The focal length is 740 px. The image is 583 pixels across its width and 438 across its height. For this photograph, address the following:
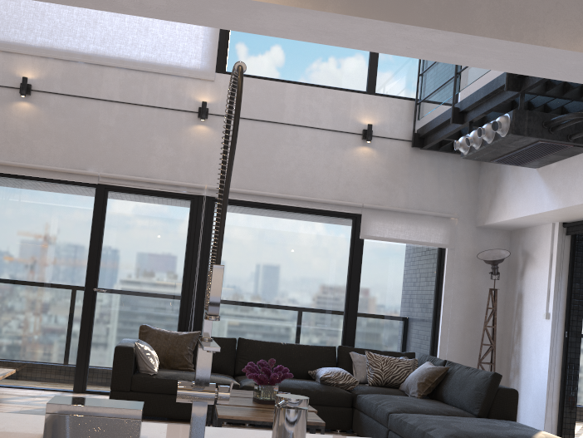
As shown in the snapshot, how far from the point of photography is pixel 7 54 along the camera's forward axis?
23.7ft

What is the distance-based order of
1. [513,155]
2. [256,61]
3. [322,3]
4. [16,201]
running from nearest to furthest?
[322,3]
[513,155]
[16,201]
[256,61]

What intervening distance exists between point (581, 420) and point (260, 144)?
17.0 ft

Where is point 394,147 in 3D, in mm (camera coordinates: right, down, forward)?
(1073, -744, 7762)

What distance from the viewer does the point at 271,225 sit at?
755cm

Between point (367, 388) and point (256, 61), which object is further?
point (256, 61)

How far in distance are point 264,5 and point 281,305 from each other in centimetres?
482

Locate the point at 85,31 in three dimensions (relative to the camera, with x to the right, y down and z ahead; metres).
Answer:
(-2.02, -1.84, 7.35)

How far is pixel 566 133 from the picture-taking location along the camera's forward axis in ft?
18.5

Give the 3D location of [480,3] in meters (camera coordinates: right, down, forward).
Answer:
(0.78, -0.89, 3.12)

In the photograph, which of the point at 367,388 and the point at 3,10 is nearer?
the point at 367,388

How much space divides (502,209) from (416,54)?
165 inches

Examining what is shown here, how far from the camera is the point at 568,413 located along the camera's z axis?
674 centimetres

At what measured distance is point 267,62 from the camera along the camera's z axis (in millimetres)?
7697

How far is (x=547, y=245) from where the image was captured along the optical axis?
7.06 m

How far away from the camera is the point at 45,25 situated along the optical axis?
23.9 feet

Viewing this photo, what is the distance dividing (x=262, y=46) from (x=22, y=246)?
313 cm

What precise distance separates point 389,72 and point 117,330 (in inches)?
153

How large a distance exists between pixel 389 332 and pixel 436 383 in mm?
1532

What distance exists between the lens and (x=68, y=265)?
7166 millimetres

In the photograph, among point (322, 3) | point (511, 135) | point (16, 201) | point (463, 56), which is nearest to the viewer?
point (322, 3)

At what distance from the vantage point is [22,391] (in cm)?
678
